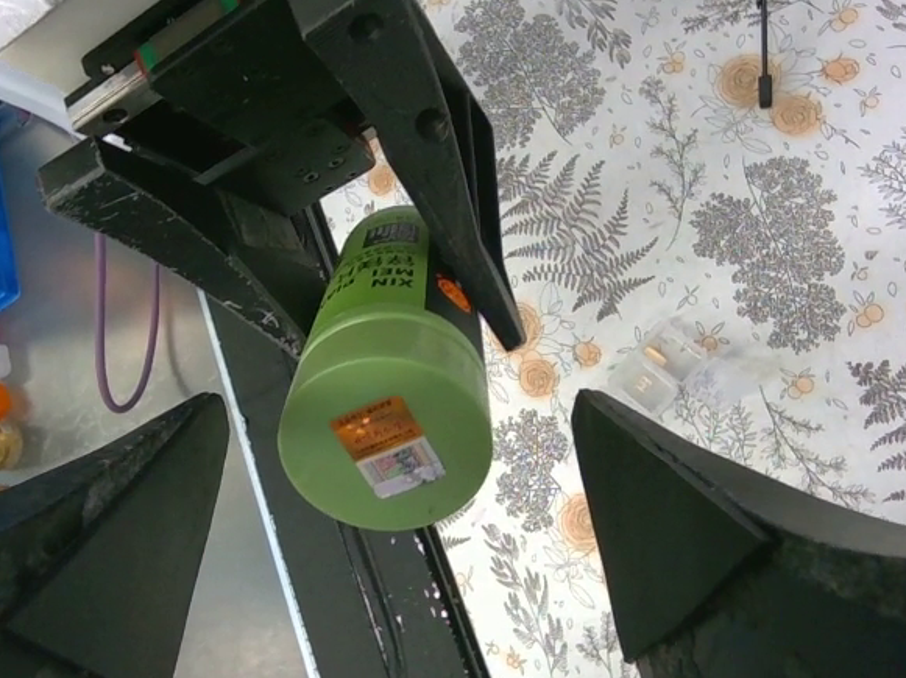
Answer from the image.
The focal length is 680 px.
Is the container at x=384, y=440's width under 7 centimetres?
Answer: Yes.
